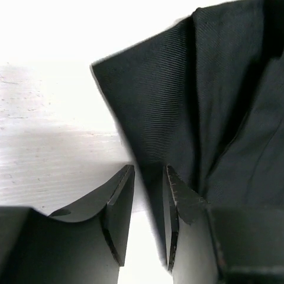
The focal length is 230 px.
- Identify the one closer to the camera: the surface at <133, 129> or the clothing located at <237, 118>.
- The surface at <133, 129>.
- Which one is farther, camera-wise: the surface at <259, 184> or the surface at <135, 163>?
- The surface at <259, 184>.
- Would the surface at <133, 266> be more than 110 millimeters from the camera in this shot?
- Yes.
